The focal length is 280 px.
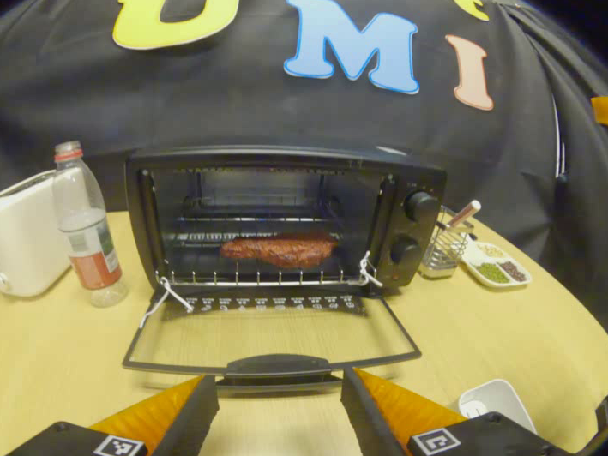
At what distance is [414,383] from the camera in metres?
0.22

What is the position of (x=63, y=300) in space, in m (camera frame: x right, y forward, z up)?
(-0.351, 0.274, -0.111)

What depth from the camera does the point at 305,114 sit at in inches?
22.70

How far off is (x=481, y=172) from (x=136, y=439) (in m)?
0.98

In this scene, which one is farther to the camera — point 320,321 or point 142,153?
point 320,321

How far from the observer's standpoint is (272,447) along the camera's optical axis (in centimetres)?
14.7

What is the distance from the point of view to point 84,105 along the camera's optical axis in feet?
1.35

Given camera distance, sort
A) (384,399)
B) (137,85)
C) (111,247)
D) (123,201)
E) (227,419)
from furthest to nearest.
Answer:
(123,201) → (137,85) → (111,247) → (227,419) → (384,399)

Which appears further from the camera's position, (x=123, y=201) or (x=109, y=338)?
(x=123, y=201)

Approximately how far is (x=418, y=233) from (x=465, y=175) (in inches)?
23.42

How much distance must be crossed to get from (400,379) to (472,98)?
84.7 centimetres

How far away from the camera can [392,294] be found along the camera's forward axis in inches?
14.14

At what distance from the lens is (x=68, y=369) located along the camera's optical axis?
17.5 centimetres

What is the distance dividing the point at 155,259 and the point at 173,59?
493 mm

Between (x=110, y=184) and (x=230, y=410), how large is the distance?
0.61 metres

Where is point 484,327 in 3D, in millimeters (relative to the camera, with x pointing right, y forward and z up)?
(257, 296, -144)

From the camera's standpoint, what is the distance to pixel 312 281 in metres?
0.33

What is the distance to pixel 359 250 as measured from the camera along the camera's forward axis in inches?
13.05

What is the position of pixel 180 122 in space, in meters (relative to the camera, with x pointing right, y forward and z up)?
(-0.257, 0.514, 0.271)

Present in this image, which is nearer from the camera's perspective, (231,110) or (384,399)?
(384,399)

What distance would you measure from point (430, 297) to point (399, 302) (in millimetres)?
56

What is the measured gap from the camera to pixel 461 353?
0.25 m

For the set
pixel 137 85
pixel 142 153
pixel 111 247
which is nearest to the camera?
pixel 142 153
